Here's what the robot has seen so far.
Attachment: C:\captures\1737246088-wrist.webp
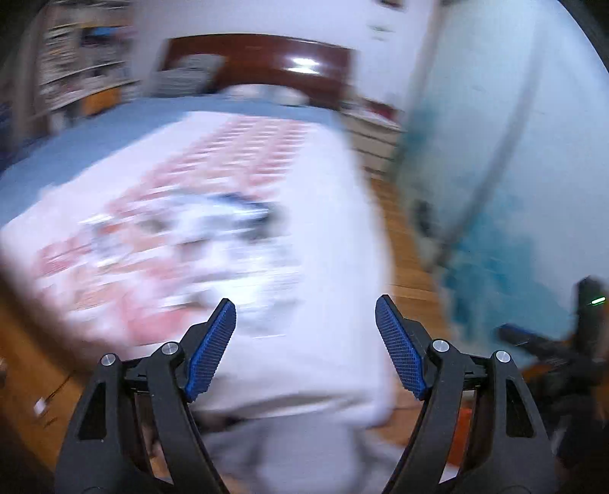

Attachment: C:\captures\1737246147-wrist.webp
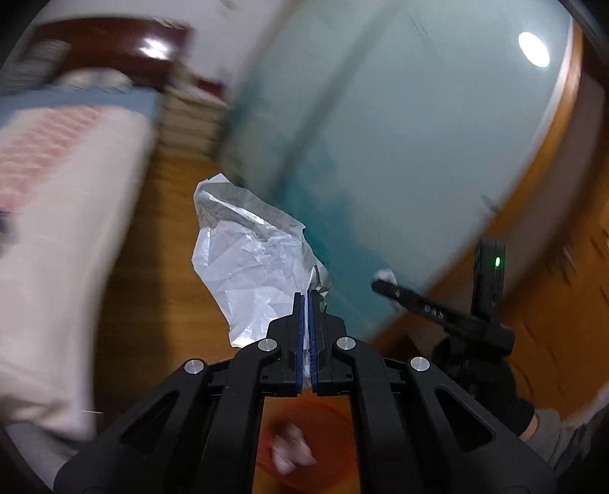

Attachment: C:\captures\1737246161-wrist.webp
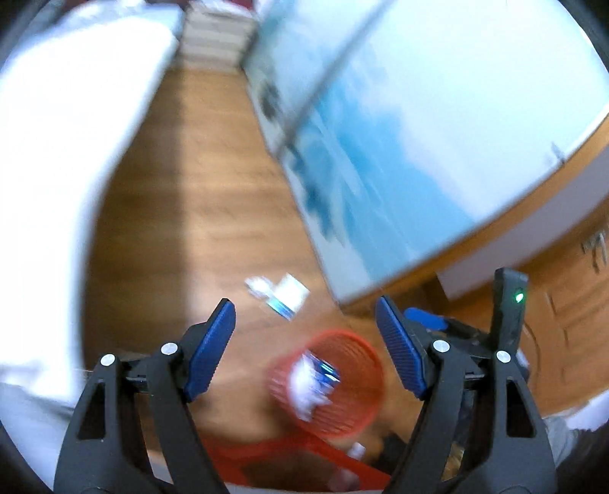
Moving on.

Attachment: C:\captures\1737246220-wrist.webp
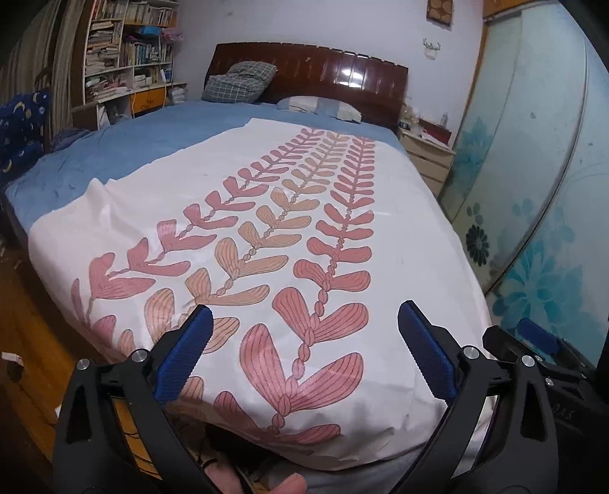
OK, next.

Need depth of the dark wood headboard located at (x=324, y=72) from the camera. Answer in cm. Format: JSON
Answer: {"answer_cm": 160.9}
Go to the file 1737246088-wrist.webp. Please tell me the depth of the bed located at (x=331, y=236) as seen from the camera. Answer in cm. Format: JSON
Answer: {"answer_cm": 41.5}
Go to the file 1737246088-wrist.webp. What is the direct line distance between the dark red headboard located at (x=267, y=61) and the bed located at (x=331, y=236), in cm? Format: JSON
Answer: {"answer_cm": 193.9}
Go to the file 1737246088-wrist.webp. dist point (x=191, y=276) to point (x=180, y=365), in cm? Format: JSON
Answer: {"answer_cm": 23.5}
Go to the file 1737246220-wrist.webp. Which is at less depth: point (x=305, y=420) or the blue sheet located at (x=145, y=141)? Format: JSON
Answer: {"answer": "point (x=305, y=420)"}
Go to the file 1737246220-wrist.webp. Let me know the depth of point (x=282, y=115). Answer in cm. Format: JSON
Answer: {"answer_cm": 129.6}
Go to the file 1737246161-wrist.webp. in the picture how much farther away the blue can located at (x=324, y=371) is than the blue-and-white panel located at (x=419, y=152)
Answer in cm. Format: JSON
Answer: {"answer_cm": 8.2}
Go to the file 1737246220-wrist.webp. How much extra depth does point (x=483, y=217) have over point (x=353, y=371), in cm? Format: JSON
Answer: {"answer_cm": 97.5}
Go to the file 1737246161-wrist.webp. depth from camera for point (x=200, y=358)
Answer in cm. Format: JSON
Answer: {"answer_cm": 7.4}
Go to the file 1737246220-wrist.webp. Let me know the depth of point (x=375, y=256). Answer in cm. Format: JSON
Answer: {"answer_cm": 34.7}
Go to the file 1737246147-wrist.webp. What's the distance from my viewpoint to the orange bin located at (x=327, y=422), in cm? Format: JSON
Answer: {"answer_cm": 53.5}
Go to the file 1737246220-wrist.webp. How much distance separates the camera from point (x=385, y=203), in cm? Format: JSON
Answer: {"answer_cm": 52.7}
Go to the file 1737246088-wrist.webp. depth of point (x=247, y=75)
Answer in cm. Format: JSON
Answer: {"answer_cm": 158.9}
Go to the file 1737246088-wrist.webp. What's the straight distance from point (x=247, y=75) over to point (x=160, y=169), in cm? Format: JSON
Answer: {"answer_cm": 163.8}
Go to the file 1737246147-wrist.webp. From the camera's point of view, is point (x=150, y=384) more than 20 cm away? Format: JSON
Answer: {"answer": true}
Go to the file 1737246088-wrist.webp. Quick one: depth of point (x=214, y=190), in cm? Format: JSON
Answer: {"answer_cm": 49.2}
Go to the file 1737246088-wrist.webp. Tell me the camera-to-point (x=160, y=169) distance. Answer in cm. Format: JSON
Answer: {"answer_cm": 53.3}
